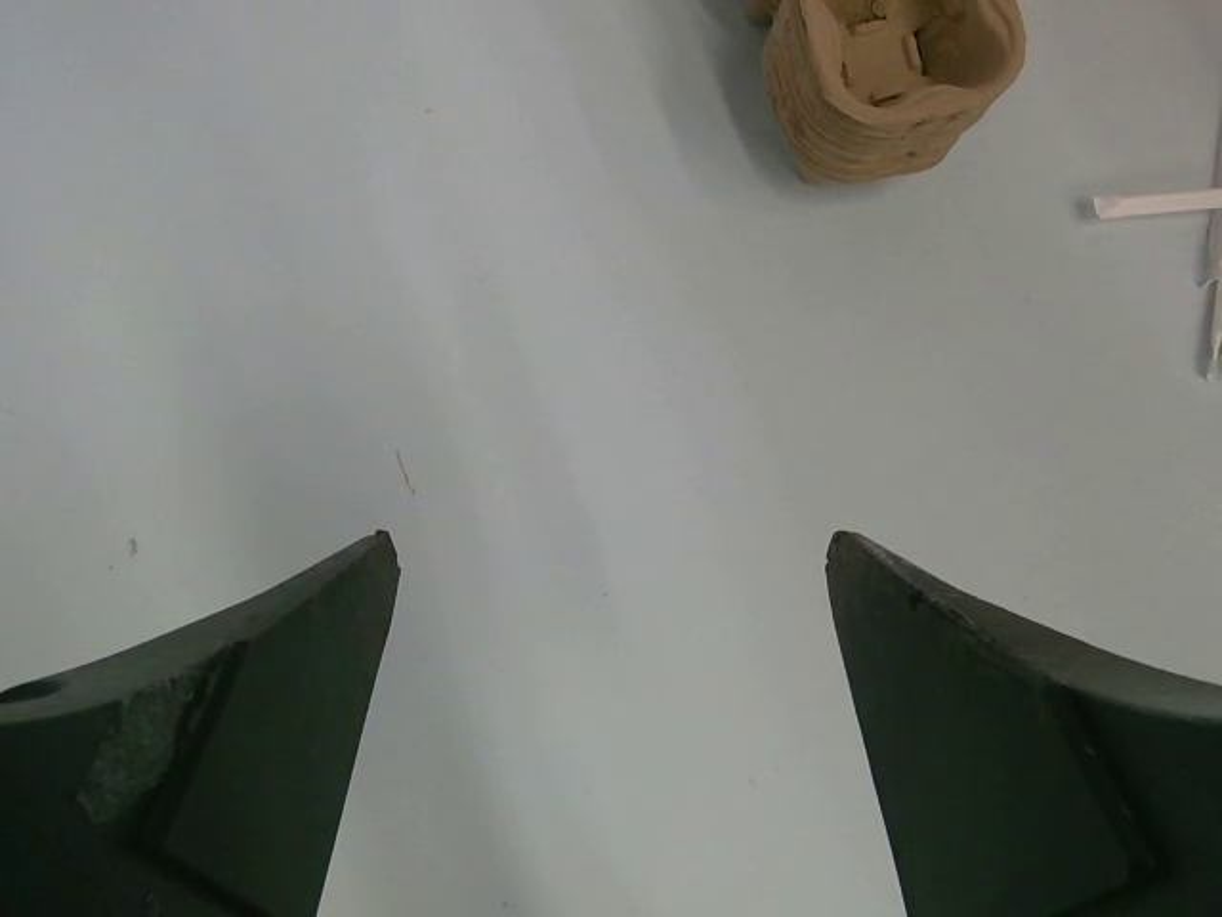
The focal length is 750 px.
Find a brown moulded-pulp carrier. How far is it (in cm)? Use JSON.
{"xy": [875, 81], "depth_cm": 38.9}
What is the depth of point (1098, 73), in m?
0.477
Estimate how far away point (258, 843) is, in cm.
9.5
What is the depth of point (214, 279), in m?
0.396
